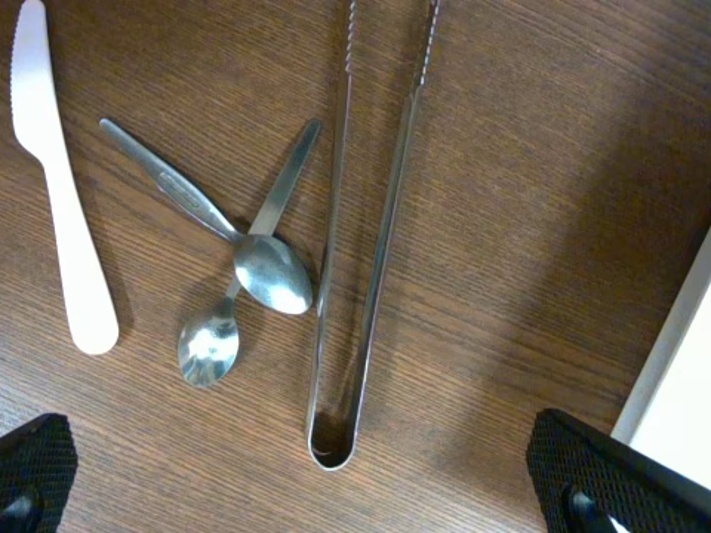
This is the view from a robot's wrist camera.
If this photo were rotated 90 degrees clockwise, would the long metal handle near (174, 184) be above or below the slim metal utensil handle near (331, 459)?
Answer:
above
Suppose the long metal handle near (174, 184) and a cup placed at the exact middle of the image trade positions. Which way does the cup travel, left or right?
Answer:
left
